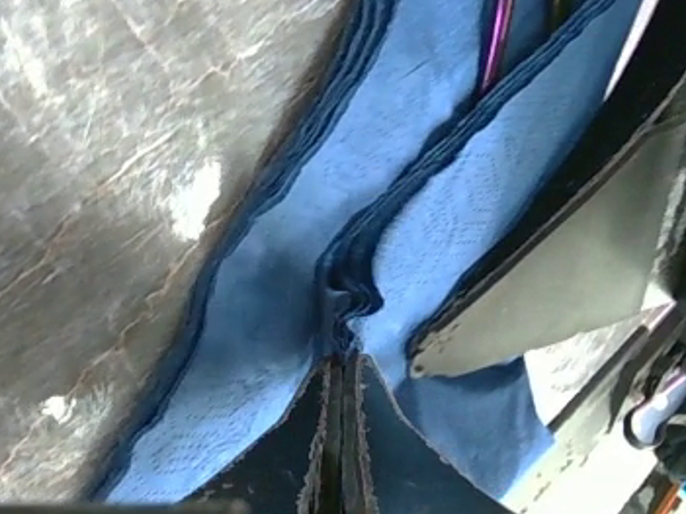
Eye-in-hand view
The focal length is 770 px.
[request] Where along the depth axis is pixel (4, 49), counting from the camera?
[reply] 80 mm
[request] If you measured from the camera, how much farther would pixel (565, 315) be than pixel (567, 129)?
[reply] 26 mm
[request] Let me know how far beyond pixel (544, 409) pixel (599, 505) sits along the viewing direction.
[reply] 381 mm
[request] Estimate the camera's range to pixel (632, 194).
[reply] 174 mm
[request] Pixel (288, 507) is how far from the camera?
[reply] 78 mm
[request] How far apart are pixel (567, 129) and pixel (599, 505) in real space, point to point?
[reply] 665 mm
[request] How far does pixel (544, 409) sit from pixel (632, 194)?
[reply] 208 mm
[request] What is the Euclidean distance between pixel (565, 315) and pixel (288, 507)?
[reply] 133 mm
